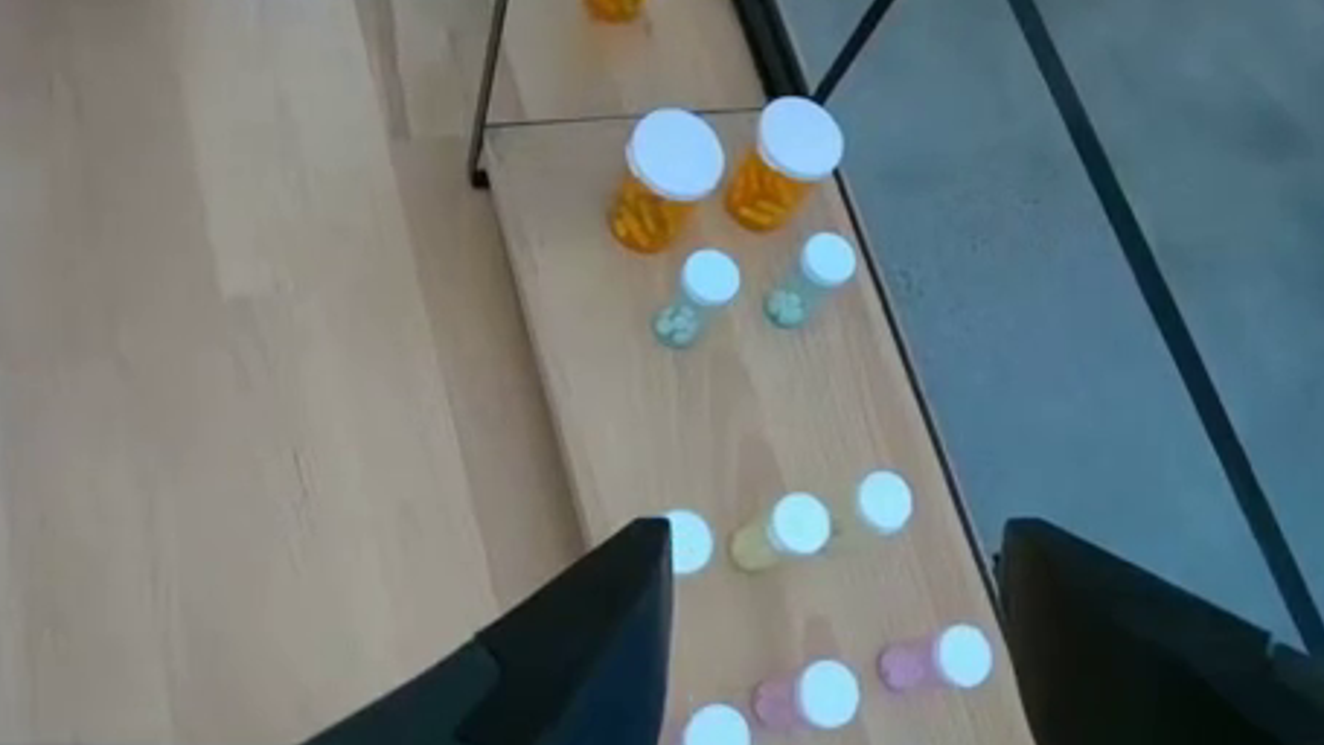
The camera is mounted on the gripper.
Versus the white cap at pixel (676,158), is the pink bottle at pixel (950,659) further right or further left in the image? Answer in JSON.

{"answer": "right"}

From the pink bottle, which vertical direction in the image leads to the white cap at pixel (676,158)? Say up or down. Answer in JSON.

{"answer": "up"}

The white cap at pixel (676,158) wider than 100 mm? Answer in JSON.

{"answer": false}

